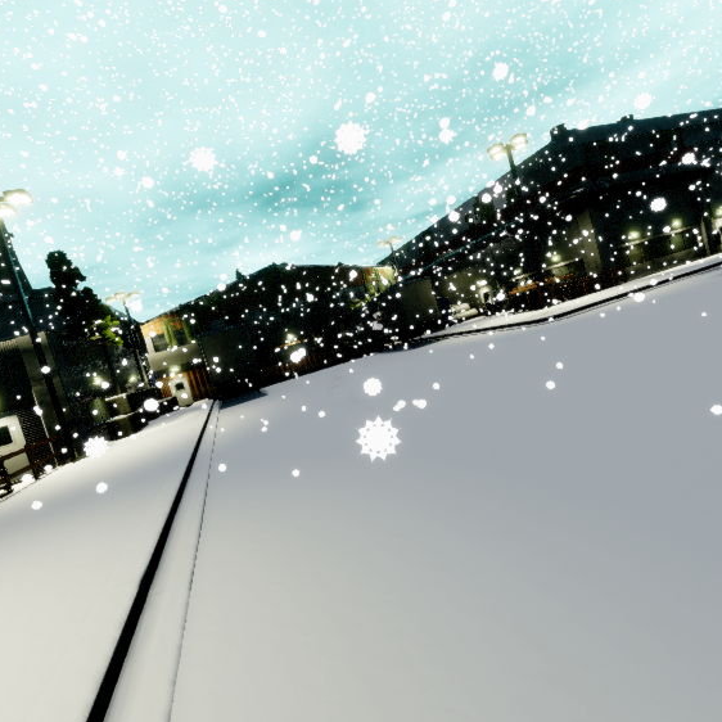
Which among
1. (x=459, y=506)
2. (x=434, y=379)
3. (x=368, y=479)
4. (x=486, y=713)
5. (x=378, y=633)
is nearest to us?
(x=486, y=713)

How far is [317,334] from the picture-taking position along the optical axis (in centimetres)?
3967

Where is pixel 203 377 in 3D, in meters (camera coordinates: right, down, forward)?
(-13.94, 1.42, 36.43)

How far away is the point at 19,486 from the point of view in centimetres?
1410

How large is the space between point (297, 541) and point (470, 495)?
1921 millimetres

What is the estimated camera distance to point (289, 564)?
4.02 meters

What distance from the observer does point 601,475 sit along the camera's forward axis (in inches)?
157

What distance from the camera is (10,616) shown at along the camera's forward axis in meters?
4.04

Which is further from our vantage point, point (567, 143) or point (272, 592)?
point (567, 143)

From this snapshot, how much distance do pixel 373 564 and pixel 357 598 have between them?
41 cm

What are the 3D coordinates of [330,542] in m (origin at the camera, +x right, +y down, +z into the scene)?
(-0.31, 1.84, 4.20)

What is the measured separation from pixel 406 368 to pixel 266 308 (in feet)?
79.6

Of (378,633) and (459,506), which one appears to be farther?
(459,506)

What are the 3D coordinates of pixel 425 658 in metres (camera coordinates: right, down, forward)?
(0.39, 1.77, 2.47)

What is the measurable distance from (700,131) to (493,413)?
39.3m

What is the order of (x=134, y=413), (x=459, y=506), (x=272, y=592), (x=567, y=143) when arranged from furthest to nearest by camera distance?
(x=567, y=143) > (x=134, y=413) > (x=459, y=506) > (x=272, y=592)

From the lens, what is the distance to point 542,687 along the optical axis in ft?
6.88

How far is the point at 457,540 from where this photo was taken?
3602 millimetres

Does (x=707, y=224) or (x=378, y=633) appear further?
(x=707, y=224)

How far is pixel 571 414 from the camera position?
596 cm

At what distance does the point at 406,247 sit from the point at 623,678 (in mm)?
52979

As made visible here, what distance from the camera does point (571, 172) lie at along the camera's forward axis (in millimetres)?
28112

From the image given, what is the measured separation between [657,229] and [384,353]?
22131 mm
